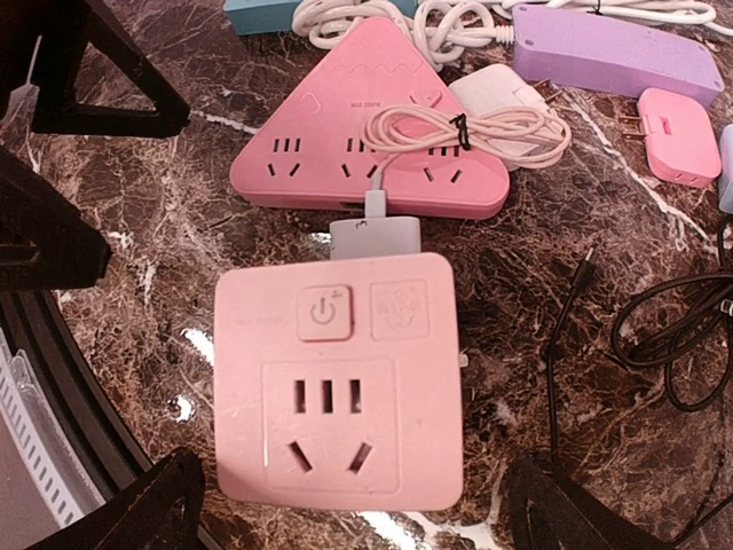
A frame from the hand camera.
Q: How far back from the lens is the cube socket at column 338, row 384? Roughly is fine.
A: Roughly 3 in
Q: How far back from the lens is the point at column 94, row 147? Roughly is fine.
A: Roughly 11 in
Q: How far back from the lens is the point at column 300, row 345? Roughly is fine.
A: Roughly 3 in
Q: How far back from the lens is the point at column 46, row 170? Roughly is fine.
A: Roughly 12 in
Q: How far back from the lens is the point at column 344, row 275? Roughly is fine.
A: Roughly 4 in
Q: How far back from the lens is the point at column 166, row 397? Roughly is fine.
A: Roughly 8 in
